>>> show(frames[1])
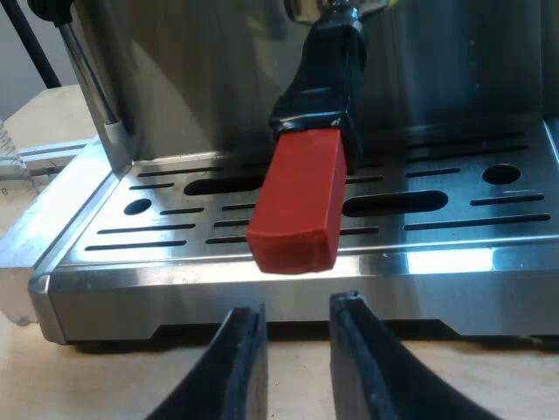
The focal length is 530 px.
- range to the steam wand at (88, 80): 14.1 inches
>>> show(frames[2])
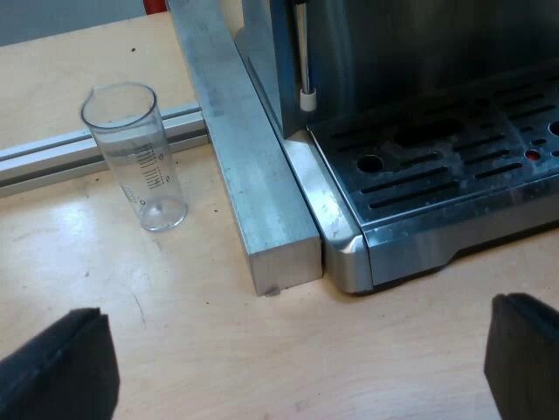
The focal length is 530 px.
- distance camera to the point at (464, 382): 13.3 inches
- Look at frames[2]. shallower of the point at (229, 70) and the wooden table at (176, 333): the wooden table at (176, 333)
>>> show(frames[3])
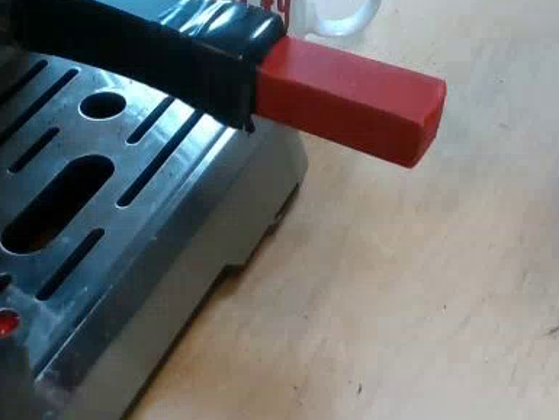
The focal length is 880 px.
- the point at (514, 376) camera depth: 13.3 inches
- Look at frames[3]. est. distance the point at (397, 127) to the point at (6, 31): 4.5 inches
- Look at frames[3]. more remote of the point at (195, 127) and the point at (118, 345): the point at (195, 127)
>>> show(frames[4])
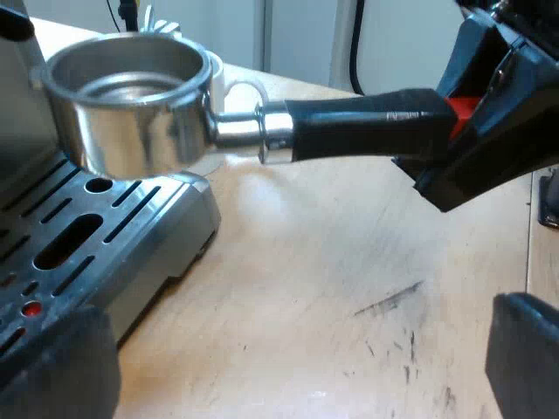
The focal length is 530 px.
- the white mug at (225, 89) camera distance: 18.7 inches
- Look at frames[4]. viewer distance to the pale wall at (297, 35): 50.9 inches
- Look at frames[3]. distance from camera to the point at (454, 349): 13.7 inches
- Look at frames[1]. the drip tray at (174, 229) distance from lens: 12.4 inches
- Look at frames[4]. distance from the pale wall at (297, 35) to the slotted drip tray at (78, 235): 41.7 inches
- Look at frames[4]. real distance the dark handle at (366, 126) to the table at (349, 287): 7.9 inches
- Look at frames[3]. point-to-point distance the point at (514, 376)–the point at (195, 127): 6.3 inches
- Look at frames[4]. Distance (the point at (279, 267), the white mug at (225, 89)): 6.8 inches
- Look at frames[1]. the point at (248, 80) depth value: 13.6 inches
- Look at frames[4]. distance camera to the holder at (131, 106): 7.6 inches
